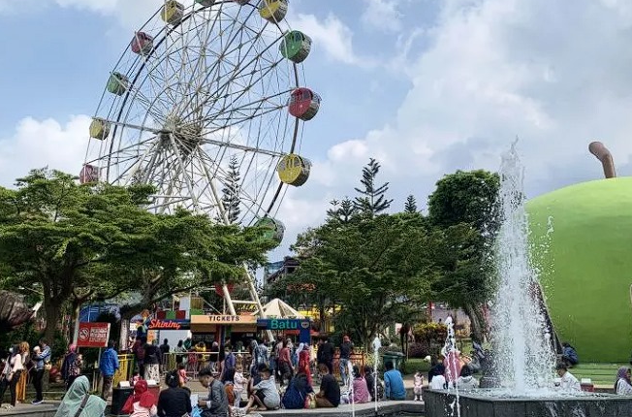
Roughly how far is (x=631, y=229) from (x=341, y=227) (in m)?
12.2

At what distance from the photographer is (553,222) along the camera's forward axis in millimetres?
19759

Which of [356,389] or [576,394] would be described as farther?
[356,389]

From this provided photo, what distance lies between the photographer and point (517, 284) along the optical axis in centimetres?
1133

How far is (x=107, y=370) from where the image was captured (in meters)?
13.0

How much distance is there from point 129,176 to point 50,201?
1422 centimetres

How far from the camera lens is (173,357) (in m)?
19.9

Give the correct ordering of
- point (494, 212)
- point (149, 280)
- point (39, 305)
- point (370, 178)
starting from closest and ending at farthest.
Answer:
point (149, 280) → point (39, 305) → point (494, 212) → point (370, 178)

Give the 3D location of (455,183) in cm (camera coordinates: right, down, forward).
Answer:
(757, -134, 3218)

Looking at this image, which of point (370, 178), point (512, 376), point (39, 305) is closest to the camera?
point (512, 376)

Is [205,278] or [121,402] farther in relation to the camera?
[205,278]

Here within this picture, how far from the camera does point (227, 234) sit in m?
18.4

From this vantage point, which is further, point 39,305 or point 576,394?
point 39,305

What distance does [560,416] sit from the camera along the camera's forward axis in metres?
6.66

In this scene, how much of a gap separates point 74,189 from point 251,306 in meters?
18.0

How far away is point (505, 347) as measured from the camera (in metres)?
12.0

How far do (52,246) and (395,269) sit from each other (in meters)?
13.3

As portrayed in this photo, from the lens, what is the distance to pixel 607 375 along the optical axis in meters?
16.4

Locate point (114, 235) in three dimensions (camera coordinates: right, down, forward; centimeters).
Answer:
(-460, 61, 1371)

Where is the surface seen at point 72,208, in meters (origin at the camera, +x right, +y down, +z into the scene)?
(-5.96, -0.01, 14.68)

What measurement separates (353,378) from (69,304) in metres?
15.5

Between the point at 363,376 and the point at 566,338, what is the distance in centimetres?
930

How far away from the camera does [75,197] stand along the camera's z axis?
15.1 meters
